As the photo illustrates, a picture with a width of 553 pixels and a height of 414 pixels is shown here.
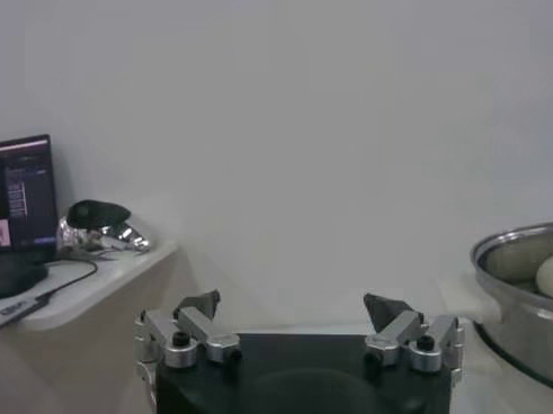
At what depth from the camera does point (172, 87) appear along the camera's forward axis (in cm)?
74.1

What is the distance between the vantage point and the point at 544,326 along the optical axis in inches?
11.37

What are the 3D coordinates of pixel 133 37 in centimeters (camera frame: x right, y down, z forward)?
(-28.7, -34.0, 74.2)

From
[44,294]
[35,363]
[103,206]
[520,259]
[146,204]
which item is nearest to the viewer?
[520,259]

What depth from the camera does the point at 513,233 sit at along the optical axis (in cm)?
46.0

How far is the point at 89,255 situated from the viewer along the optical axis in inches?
27.93

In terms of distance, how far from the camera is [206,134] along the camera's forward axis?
741 mm

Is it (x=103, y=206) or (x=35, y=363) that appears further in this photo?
(x=35, y=363)

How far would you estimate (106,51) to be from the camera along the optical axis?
75.6 centimetres

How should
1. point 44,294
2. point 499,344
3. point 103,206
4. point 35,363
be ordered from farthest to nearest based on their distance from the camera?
point 35,363 > point 103,206 > point 44,294 > point 499,344

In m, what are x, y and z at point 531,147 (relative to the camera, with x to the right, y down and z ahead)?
(0.446, -0.104, 0.641)

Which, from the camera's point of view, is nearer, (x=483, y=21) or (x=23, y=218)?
(x=483, y=21)

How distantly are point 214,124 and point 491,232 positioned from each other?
563 millimetres

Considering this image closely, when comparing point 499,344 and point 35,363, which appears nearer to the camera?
point 499,344

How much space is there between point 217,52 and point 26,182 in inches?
19.34

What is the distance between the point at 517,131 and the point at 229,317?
2.154 feet

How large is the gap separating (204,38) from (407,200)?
1.632 ft

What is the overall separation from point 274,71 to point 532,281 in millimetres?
538

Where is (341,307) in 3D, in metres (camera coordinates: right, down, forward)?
(0.131, 0.202, 0.741)

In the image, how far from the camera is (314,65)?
2.259 feet

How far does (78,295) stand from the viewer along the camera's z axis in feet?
1.69

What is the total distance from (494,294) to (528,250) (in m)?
0.17

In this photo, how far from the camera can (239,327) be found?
0.79m
